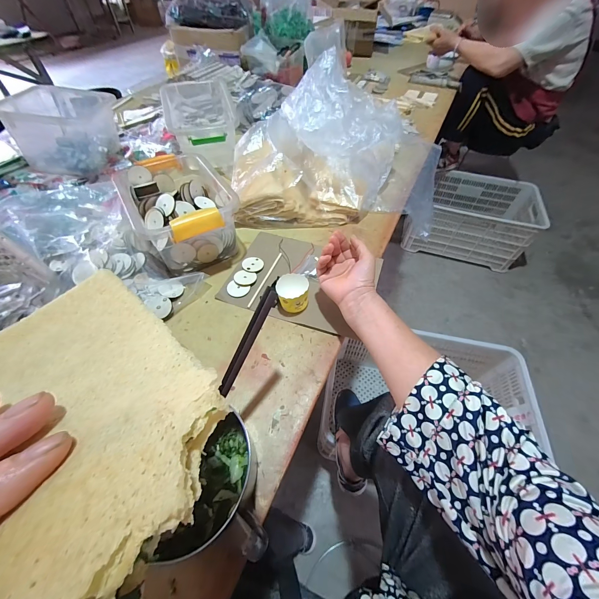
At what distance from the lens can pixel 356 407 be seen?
24.03 inches

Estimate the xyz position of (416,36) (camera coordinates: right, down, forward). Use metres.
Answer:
(0.474, -1.067, 1.098)

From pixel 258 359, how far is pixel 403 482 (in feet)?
0.839

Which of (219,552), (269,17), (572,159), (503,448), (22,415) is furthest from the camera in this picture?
(572,159)

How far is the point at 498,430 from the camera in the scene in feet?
0.873

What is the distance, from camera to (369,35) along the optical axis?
1.339 m

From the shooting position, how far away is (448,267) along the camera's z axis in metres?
1.527

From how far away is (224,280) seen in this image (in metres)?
0.534

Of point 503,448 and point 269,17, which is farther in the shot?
point 269,17

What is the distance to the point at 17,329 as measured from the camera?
149 mm

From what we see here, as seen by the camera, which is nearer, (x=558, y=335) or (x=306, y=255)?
(x=306, y=255)

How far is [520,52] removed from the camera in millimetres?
982

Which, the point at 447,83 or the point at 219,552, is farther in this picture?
the point at 447,83

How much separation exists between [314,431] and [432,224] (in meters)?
1.205

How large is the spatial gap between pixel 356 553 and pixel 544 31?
1.784m

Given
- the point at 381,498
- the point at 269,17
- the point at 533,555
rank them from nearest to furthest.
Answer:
1. the point at 533,555
2. the point at 381,498
3. the point at 269,17

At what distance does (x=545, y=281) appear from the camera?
143.1 cm

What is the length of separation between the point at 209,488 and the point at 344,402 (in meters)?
0.503

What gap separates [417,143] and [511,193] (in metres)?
1.051

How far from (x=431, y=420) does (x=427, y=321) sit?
1.216 m

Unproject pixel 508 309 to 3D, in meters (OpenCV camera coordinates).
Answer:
(1.041, 0.049, 1.344)

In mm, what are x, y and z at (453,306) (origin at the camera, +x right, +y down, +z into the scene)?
(799, 37, 1399)

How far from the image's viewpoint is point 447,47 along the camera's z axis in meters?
1.072
